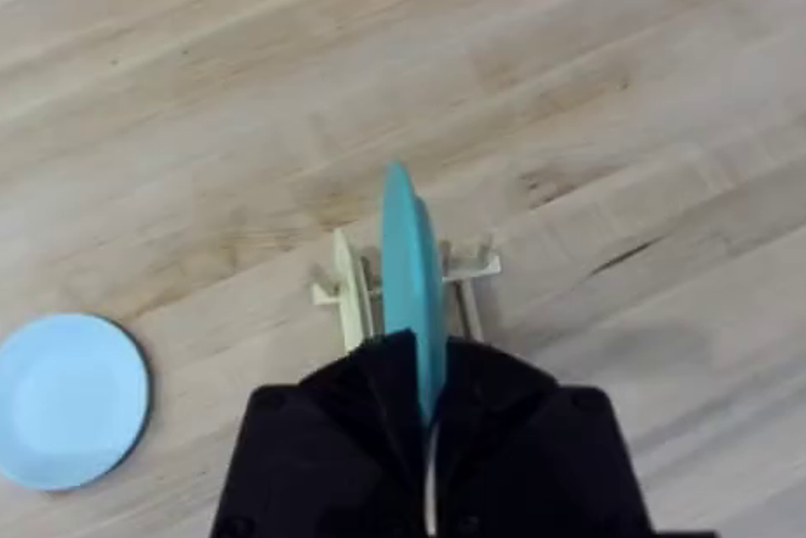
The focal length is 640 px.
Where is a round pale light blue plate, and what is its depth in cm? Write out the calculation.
Position in the image: (63, 390)
Opposite edges: (62, 316), (62, 488)
Size in pixels = 488 - 316 = 172 px
Physical size ≈ 11.3 cm
Depth = focal length * physical size / size in pixels = 640 * 11.3 / 172 = 42.0 cm
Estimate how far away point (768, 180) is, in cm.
44.5
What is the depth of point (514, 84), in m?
0.466
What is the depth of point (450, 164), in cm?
45.4
